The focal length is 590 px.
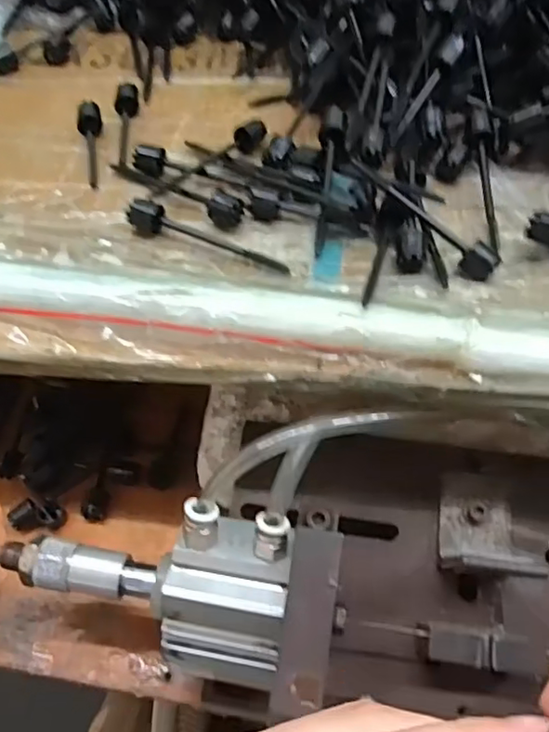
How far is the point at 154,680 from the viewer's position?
304mm

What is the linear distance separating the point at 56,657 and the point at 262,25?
408 mm

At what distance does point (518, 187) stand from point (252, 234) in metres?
0.144

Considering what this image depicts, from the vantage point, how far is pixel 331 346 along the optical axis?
251mm

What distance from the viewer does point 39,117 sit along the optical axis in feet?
1.212

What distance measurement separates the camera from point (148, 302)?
258 millimetres

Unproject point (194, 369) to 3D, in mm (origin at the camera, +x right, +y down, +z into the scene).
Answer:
(-35, 2, 260)

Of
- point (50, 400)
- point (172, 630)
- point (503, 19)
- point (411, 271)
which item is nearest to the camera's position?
point (172, 630)

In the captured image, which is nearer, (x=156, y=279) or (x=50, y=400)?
(x=156, y=279)

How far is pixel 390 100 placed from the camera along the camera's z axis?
32.5 cm

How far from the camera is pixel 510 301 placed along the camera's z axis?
277 millimetres

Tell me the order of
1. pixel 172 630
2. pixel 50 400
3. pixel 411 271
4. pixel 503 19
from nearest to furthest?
1. pixel 172 630
2. pixel 411 271
3. pixel 503 19
4. pixel 50 400

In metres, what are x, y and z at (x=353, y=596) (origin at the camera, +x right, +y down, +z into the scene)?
(0.040, 0.119, 0.301)

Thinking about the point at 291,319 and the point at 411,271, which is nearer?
the point at 291,319

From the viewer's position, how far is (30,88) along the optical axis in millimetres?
388

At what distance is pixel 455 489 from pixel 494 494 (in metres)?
0.020

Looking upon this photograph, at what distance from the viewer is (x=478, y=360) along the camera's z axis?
0.243m

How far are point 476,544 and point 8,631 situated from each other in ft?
0.841

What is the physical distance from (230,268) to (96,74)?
0.205 m

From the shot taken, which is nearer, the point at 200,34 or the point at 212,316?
the point at 212,316

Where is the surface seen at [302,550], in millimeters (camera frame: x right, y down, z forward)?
(11, 75, 238)

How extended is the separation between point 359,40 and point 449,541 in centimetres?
27.6

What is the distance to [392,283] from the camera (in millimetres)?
281
